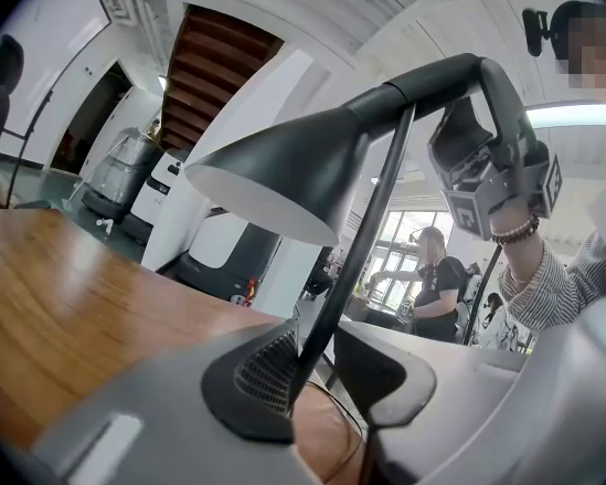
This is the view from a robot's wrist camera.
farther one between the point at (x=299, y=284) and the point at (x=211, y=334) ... point at (x=299, y=284)
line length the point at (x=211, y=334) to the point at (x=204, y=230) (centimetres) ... 116
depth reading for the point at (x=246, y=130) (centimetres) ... 161
